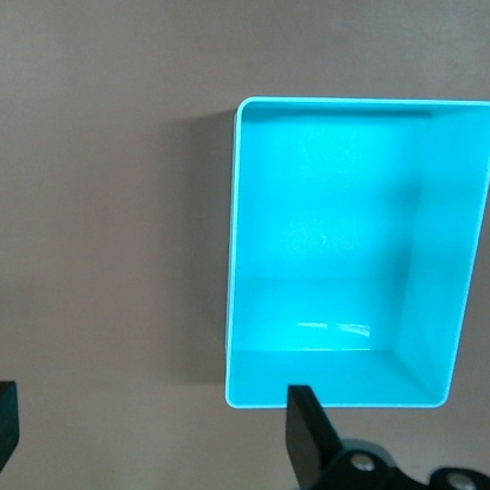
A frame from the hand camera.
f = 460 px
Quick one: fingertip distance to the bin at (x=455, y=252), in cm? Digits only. 42.3
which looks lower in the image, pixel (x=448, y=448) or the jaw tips pixel (x=448, y=448)
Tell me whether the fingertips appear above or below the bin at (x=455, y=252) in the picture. below
